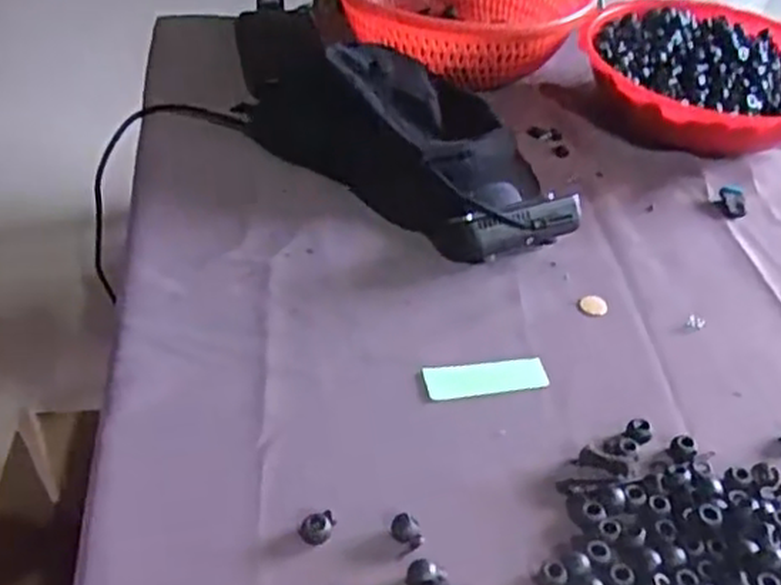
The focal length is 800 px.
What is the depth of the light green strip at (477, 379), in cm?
52.4
